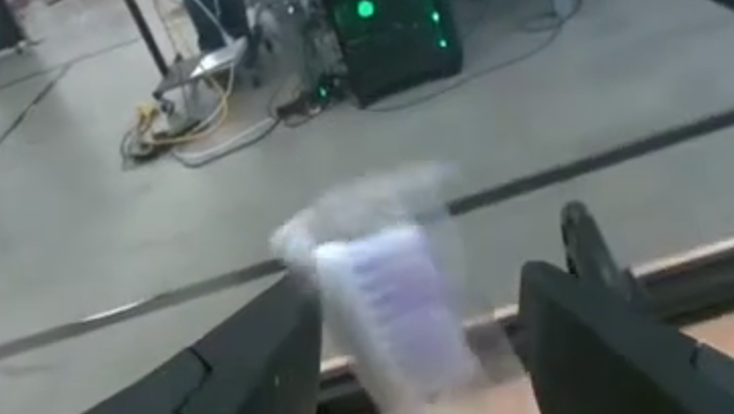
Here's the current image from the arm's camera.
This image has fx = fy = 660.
camera-to-spot at pixel 313,41 distance	3.17 meters
the spot at pixel 633,61 distance from lens	2.43 meters
camera depth of the spot at pixel 357,11	2.77 meters
distance the spot at pixel 313,41 to the spot at pixel 177,17	1.25 meters
the spot at pixel 653,157 depth estimate	1.93 meters
dist the spot at pixel 100,201 to the spot at pixel 163,21	1.50 meters
